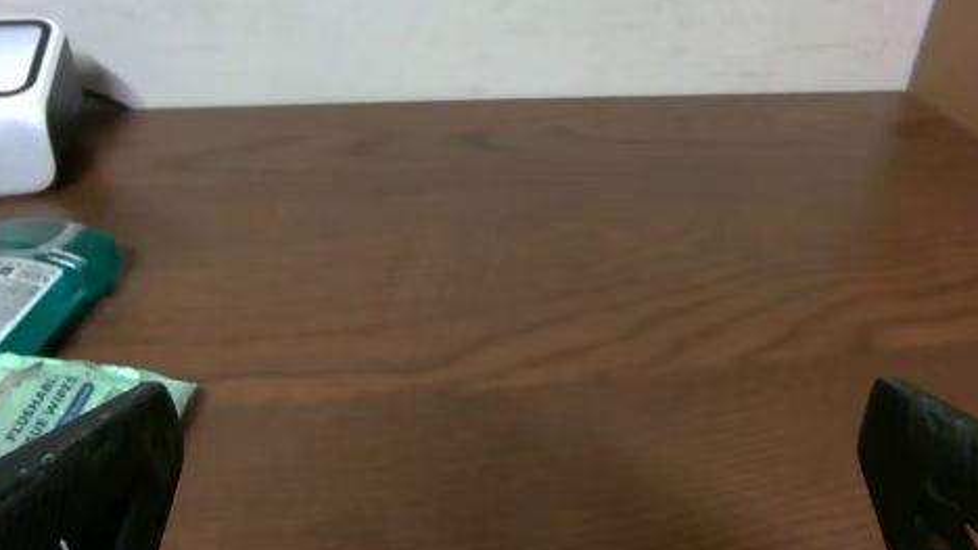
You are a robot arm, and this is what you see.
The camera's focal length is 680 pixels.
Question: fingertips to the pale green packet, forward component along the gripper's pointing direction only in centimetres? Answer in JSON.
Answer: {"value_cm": 14.0}

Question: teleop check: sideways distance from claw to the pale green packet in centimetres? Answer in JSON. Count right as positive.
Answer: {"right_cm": -19.0}

